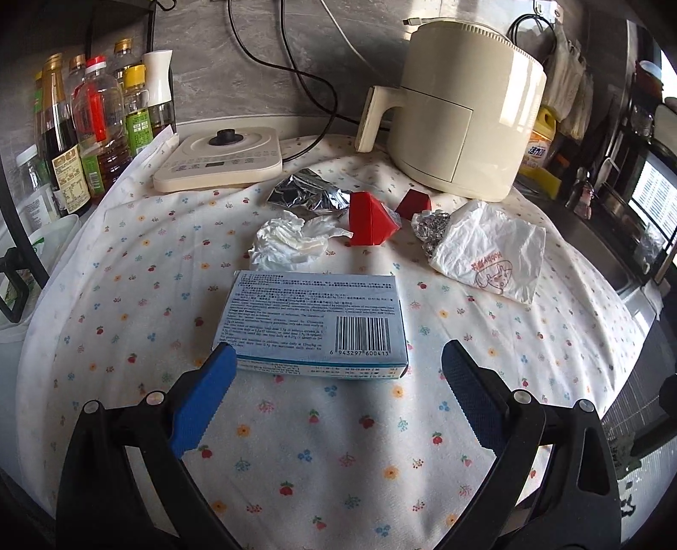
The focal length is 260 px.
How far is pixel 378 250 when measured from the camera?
8.62 inches

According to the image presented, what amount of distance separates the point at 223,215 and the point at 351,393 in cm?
20.7

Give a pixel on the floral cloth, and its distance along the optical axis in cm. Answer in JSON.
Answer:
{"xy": [124, 275], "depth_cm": 17.1}

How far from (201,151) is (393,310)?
345 millimetres

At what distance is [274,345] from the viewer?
12.9 cm

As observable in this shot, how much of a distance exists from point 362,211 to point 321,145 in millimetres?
248

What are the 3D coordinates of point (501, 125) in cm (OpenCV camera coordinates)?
(21.7, -19.8, 25.6)

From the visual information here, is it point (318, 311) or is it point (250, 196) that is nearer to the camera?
point (318, 311)

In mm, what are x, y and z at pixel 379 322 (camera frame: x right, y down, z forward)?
(22, 26, 141)

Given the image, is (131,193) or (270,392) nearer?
(270,392)

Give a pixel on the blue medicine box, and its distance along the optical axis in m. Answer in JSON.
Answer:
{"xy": [314, 322], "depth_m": 0.139}

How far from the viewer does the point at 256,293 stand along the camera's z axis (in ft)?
0.496

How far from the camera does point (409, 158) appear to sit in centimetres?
33.8

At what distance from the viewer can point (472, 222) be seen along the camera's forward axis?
205 millimetres

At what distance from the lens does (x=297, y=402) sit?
5.16 inches

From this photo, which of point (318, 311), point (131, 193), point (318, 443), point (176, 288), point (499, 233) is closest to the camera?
point (318, 443)

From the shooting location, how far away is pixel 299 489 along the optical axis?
9.6 cm

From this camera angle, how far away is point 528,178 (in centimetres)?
52.1

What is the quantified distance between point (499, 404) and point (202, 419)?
3.87 inches
